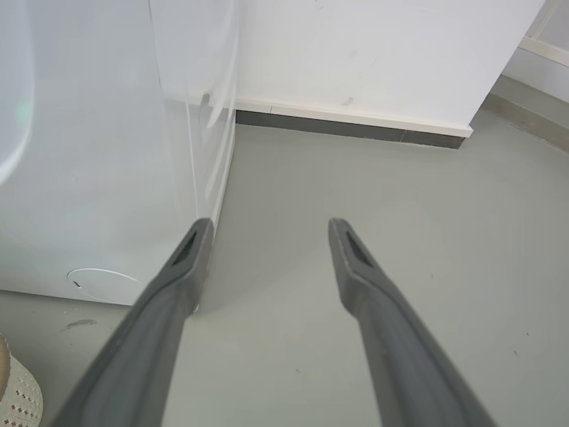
[request] How far from the camera would you say the spot at pixel (x=406, y=24) is? No need to be exact.
[reply] around 674 mm
[request] depth from camera for the spot at pixel (x=522, y=50)
No need to be exact.
[reply] around 1183 mm
[request] Which lies at the greater depth: the spot at pixel (x=347, y=189) or the spot at pixel (x=550, y=72)?
[reply] the spot at pixel (x=550, y=72)
